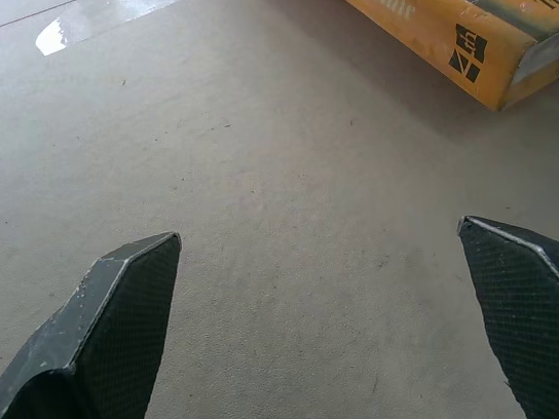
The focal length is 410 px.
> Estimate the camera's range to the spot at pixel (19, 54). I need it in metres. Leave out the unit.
0.204
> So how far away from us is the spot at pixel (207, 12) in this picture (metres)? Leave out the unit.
0.217
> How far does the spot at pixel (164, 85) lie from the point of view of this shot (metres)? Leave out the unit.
0.184
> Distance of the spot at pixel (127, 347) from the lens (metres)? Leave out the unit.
0.069
